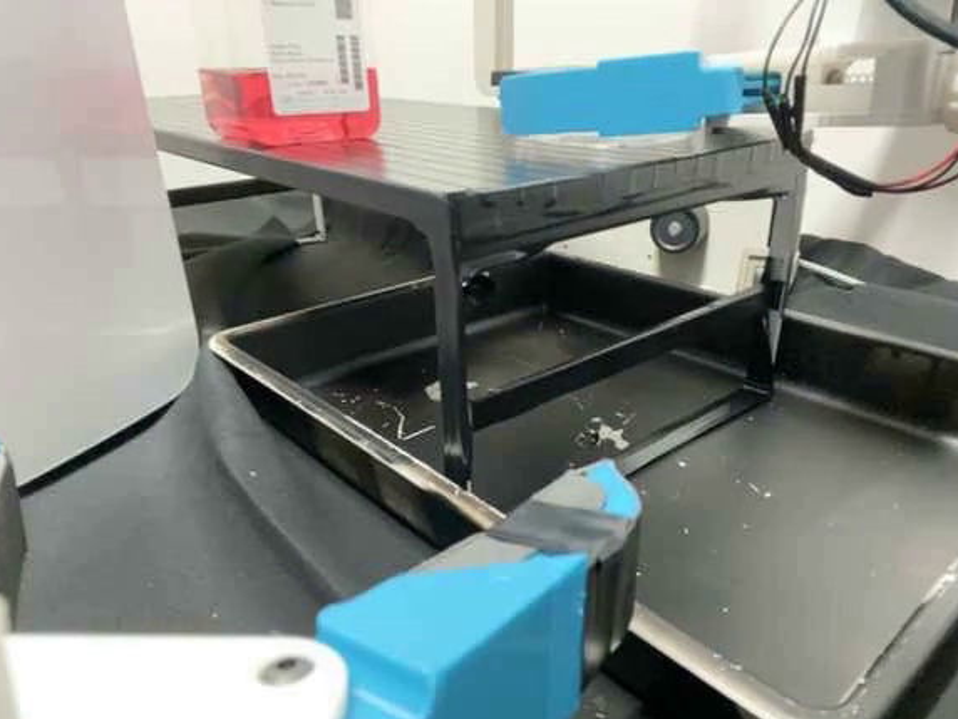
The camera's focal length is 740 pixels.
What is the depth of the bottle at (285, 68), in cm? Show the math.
Real span: about 8.4 cm
Opposite edges: (200, 76), (367, 61)
Span in pixels = sqrt((367 - 200)^2 + (76 - 61)^2) = 168 px
Depth = focal length * real span / span in pixels = 740 * 8.4 / 168 = 37.0 cm
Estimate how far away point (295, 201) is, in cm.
85.8
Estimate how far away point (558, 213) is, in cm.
27.9
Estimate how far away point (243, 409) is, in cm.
37.7
